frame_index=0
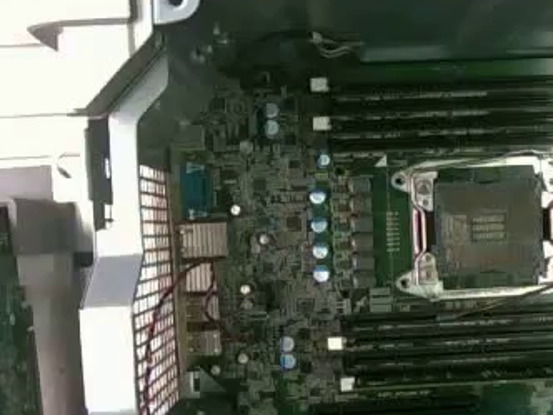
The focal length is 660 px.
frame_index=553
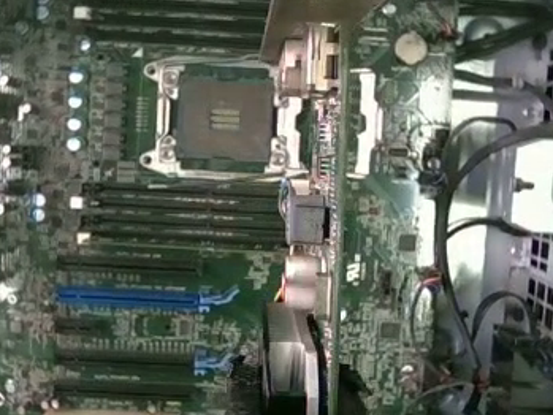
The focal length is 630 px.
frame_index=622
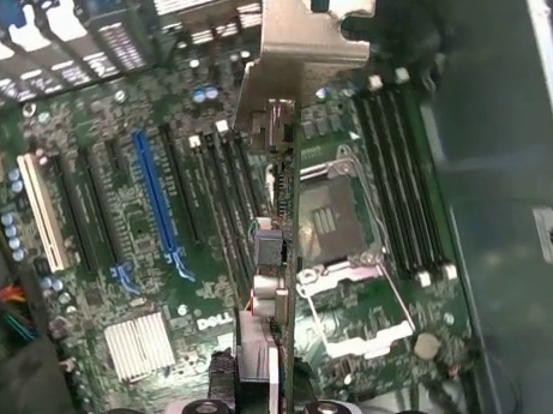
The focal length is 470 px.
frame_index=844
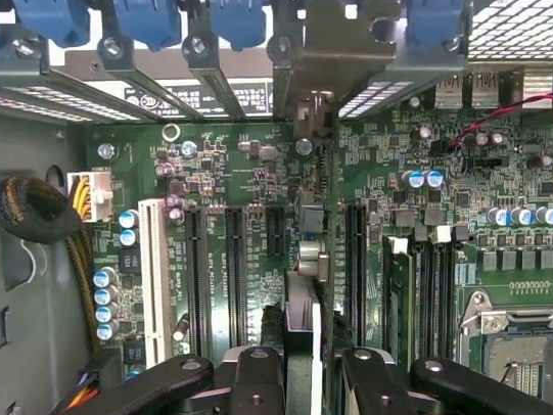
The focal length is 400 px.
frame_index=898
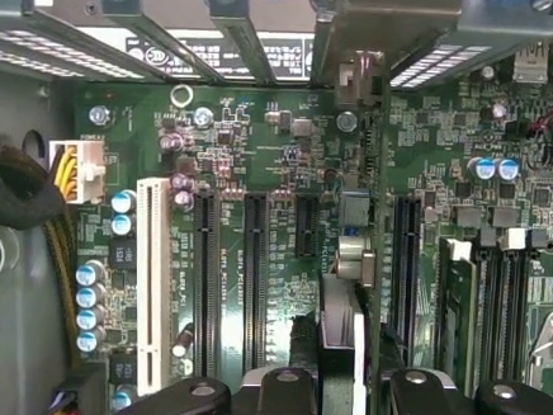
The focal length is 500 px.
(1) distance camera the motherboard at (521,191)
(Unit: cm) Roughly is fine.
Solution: 20cm
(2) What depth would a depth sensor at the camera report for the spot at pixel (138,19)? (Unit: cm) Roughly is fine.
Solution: 10cm
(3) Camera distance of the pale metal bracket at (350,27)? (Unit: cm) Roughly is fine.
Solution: 10cm
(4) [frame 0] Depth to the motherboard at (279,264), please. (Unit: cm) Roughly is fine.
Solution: 36cm
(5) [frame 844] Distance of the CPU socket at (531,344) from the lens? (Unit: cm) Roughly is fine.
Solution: 21cm
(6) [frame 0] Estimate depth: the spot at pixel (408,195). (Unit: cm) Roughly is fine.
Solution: 35cm
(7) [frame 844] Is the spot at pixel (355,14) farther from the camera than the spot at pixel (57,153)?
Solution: no
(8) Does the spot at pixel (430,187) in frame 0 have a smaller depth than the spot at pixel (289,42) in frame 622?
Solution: no
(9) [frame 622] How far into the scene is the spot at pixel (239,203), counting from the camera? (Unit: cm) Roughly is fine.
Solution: 35cm
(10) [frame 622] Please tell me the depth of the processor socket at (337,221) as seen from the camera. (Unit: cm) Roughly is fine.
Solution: 36cm
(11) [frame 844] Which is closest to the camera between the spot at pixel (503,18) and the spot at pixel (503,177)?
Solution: the spot at pixel (503,18)
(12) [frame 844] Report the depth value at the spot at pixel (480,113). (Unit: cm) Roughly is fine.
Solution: 20cm
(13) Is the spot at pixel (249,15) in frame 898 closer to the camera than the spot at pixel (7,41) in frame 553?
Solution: yes
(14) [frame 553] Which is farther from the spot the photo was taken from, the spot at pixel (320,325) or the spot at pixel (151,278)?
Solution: the spot at pixel (151,278)
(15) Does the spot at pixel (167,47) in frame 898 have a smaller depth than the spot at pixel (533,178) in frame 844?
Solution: yes
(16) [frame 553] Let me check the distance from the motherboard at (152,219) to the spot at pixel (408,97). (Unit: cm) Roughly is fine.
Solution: 18cm
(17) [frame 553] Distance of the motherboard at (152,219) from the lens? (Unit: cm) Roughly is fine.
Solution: 39cm
